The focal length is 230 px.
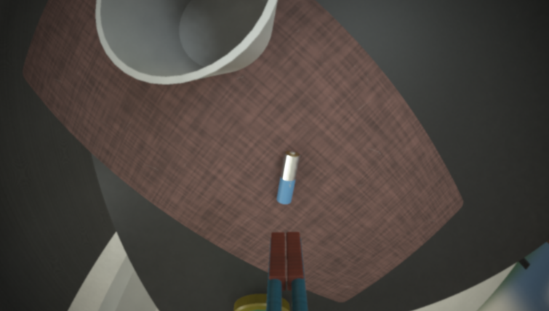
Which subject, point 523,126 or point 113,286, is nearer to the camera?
point 523,126

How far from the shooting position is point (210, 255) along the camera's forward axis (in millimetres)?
258

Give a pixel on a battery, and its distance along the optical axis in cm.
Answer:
[288, 176], 20.2 cm

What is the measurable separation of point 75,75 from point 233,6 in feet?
0.597

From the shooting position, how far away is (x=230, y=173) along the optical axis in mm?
215

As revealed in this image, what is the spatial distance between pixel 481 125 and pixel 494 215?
0.225 m

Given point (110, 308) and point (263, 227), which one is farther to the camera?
point (110, 308)

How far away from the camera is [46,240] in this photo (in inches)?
11.64

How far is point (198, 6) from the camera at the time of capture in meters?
0.152

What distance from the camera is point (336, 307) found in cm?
32.4

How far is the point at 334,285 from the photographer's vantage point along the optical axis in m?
0.294

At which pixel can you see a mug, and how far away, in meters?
(184, 28), 0.158 meters

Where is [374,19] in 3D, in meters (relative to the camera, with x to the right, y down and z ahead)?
(0.086, -0.122, 0.163)

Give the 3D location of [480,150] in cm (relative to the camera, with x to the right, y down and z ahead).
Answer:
(27.7, -0.9, 21.7)

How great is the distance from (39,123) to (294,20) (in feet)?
1.750

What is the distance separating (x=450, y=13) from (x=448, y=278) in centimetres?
49.2

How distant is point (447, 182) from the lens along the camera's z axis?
233mm

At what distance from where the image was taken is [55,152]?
0.351 meters

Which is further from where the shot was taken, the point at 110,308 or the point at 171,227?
the point at 110,308
